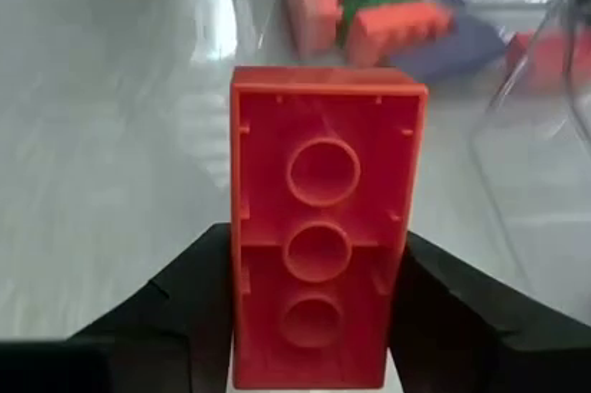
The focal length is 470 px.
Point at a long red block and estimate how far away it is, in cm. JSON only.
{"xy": [327, 124], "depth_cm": 7.6}
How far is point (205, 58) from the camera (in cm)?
31.4
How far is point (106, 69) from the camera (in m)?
0.299
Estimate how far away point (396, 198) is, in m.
0.080
